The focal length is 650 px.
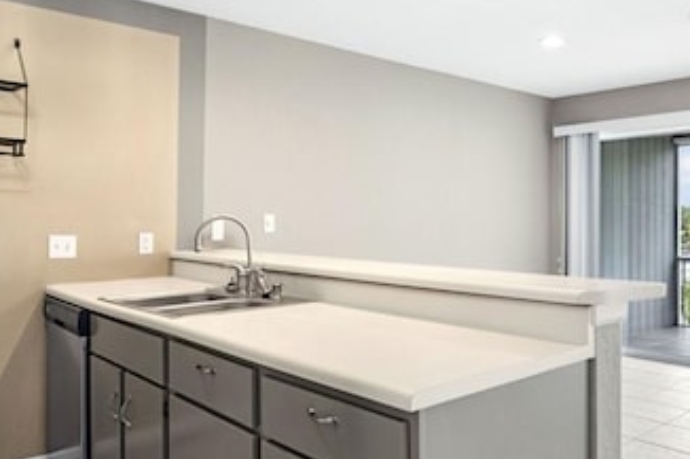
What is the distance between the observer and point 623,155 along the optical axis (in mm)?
6427

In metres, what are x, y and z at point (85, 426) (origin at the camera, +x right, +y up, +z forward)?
(-1.08, -0.85, 3.07)

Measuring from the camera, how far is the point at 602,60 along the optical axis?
4.73 meters

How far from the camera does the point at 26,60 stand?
11.9 ft

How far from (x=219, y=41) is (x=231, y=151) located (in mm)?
677

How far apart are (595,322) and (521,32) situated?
2994 millimetres

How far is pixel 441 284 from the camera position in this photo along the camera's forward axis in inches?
80.5

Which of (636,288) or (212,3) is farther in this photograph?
(212,3)

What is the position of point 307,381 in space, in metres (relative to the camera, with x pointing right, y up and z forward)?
(-0.08, -0.37, 1.63)

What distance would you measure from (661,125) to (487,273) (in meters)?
3.93

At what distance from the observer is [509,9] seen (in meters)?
3.73

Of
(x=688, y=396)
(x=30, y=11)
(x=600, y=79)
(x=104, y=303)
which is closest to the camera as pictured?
(x=104, y=303)

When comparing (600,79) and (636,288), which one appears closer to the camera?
(636,288)

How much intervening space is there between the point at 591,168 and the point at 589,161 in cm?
7

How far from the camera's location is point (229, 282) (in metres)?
3.17

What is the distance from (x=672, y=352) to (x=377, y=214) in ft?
9.82

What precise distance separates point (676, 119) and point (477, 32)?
7.05 feet

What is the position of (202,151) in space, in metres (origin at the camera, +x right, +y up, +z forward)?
(-0.82, 0.47, 4.17)

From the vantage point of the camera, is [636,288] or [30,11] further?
[30,11]

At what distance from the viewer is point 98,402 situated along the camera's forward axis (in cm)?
294

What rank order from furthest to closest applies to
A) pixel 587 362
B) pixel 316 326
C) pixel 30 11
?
1. pixel 30 11
2. pixel 316 326
3. pixel 587 362

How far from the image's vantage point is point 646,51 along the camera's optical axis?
4.42 meters

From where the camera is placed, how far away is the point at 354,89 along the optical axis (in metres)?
4.86
